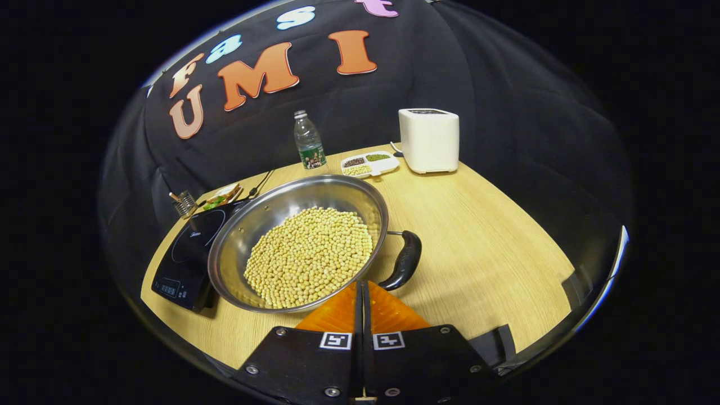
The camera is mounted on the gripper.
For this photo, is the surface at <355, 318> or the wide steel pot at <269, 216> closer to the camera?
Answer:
surface at <355, 318>
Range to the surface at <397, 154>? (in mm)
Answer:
508
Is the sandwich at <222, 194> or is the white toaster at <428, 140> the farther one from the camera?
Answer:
sandwich
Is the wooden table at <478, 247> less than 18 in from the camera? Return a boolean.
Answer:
True
